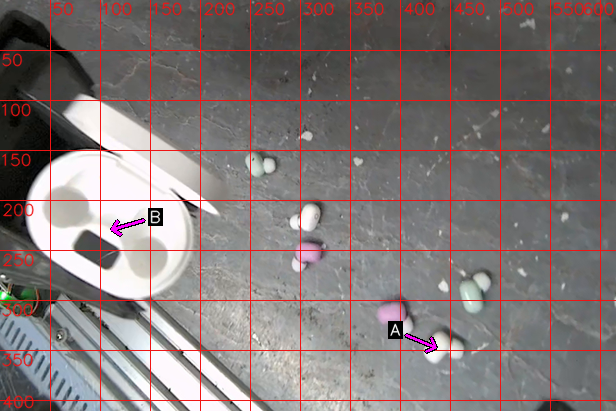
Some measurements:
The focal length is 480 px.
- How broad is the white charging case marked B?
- It's about 59 millimetres across.
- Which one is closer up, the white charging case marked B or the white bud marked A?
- That's the white charging case.
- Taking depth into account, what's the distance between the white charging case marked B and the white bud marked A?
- Straight line: 258 millimetres.
